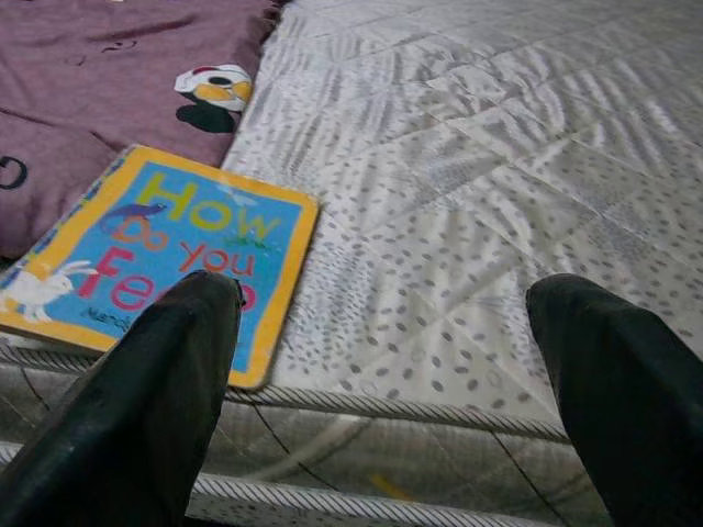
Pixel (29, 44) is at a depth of 529 mm.
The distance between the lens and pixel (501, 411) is 271 mm.
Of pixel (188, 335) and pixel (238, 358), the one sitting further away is pixel (238, 358).
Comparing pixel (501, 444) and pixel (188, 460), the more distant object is pixel (501, 444).
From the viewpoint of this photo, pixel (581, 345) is 80 mm away.
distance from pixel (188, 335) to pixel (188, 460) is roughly 22 mm
